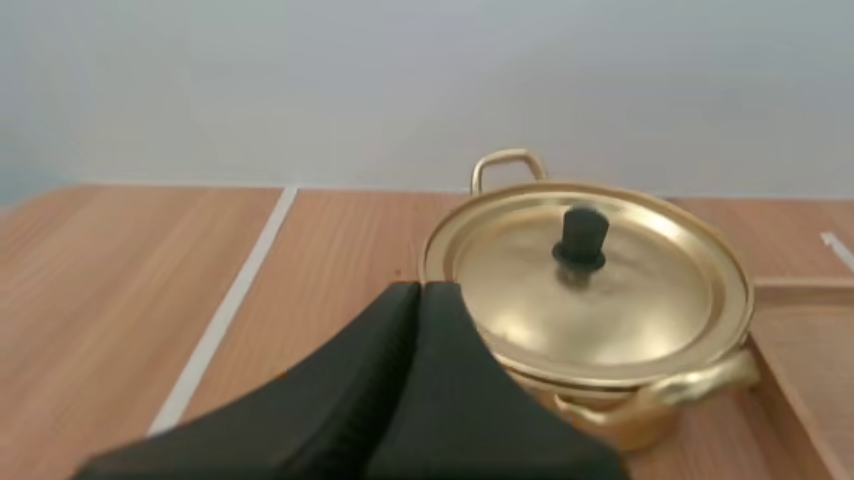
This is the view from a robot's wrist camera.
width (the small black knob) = 2.1cm
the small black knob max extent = 3.1cm
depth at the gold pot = 27.6cm
